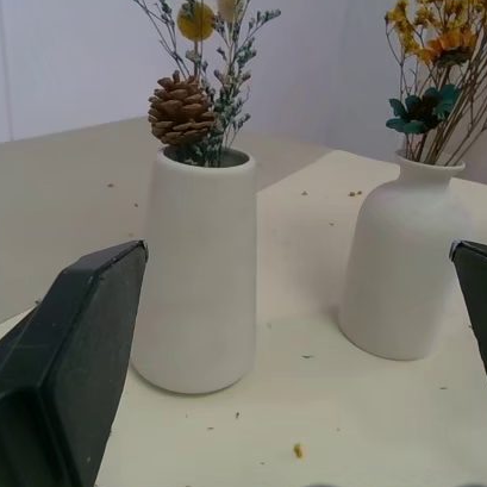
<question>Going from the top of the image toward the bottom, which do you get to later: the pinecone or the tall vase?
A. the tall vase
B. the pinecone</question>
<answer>A</answer>
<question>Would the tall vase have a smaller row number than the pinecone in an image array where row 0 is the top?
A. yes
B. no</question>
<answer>B</answer>
